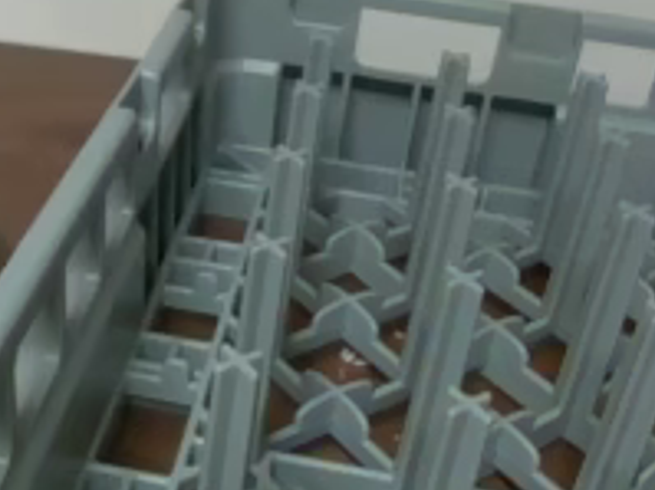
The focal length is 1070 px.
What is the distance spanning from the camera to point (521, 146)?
1.616 ft

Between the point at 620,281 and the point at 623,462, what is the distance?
2.40 inches

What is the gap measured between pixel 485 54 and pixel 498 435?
0.22m

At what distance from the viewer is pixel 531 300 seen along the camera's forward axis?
1.414 feet

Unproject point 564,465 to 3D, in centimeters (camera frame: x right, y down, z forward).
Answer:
(7.6, 7.2, 36.3)

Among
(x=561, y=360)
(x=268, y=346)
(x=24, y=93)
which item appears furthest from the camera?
(x=24, y=93)

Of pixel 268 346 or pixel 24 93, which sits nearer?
pixel 268 346

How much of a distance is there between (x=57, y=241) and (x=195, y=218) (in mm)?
183

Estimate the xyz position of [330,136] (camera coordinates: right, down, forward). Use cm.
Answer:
(0.0, -4.8, 47.4)

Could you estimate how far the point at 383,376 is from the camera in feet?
1.26

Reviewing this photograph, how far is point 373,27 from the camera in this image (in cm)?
50.5

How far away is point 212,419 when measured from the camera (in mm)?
248

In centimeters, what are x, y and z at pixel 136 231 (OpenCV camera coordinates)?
(-6.4, -0.4, 35.0)

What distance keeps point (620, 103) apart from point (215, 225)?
0.632 feet

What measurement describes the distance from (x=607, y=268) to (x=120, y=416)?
162mm

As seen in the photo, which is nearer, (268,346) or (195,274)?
(268,346)

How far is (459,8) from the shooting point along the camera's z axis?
473 mm

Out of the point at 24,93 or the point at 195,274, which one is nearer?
the point at 195,274

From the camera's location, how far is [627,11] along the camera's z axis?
592 mm

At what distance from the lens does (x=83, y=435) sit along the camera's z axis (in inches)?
12.00

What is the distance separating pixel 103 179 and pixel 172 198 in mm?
107

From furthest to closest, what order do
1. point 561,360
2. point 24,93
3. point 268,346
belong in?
point 24,93, point 561,360, point 268,346

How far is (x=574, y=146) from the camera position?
1.569ft
